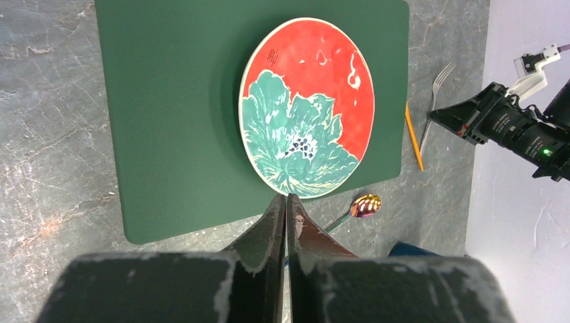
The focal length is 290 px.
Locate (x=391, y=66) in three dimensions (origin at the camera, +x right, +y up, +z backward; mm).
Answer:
(168, 157, -477)

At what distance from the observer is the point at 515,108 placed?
45.9 cm

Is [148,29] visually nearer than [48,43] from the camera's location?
No

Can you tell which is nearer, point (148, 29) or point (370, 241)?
point (148, 29)

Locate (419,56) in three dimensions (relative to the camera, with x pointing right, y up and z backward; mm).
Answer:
(235, 190, -523)

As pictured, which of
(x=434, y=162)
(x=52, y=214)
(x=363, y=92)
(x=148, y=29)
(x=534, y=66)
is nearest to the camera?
(x=52, y=214)

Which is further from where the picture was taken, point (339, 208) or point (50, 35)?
point (339, 208)

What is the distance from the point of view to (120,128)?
0.26m

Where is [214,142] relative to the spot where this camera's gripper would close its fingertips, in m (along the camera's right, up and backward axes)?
(-0.080, 0.039, -0.166)

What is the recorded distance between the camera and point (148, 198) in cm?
28.4

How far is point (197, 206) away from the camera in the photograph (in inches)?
12.39

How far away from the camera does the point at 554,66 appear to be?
2.019 feet

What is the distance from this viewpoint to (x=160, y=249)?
0.30 metres

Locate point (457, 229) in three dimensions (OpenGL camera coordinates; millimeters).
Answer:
(428, -172, -737)

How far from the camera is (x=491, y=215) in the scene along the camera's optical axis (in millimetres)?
753

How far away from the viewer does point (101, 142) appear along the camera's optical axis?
25.5 centimetres

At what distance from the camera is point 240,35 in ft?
1.03

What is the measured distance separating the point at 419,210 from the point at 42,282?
599mm

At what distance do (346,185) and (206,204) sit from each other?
225mm

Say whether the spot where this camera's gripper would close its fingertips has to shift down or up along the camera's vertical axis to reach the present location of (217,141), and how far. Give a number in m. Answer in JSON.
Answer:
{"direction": "up", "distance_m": 0.041}

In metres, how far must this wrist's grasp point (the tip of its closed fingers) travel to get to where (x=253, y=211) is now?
0.22

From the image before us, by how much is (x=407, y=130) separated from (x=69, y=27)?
0.50 m

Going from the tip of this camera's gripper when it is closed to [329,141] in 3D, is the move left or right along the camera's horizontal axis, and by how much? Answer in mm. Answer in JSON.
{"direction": "right", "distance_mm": 57}

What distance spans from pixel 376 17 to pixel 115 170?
0.41 m

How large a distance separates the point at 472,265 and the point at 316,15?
39.3 cm

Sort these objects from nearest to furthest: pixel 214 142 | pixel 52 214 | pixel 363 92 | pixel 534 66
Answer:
pixel 52 214
pixel 214 142
pixel 363 92
pixel 534 66

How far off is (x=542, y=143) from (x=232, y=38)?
1.474ft
